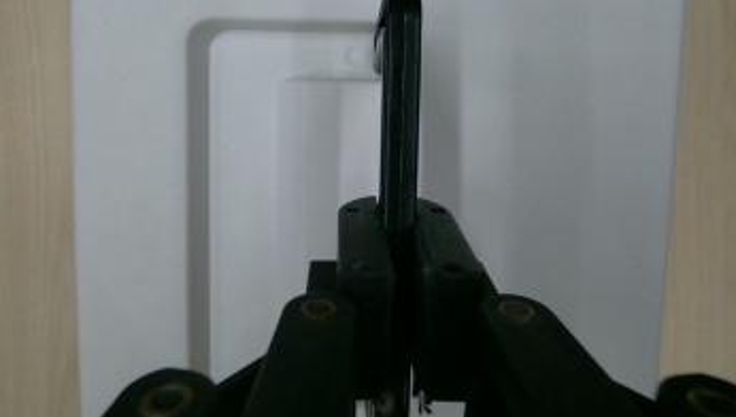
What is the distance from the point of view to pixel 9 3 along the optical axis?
256 mm

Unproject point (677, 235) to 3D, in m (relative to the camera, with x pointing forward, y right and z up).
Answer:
(0.309, 0.200, -0.017)

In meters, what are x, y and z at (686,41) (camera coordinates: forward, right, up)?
(0.301, 0.202, 0.106)

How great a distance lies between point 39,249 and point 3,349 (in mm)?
65

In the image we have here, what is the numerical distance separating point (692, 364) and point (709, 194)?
112 millimetres

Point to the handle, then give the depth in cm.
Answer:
[400,94], 8.9 cm

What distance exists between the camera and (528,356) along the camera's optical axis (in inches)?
2.47

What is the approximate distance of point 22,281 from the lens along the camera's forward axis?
26.6 cm

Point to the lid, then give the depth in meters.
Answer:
(554,158), 0.173 meters

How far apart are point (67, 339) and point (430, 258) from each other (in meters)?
0.28

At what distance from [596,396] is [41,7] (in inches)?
12.98

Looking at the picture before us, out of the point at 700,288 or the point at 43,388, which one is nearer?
the point at 43,388

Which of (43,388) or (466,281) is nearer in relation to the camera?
(466,281)

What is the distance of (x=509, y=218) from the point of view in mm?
175

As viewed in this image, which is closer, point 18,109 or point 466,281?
point 466,281

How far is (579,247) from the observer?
176 millimetres

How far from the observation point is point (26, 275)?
10.48 inches

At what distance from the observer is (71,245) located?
268 mm

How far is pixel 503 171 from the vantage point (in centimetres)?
17.3
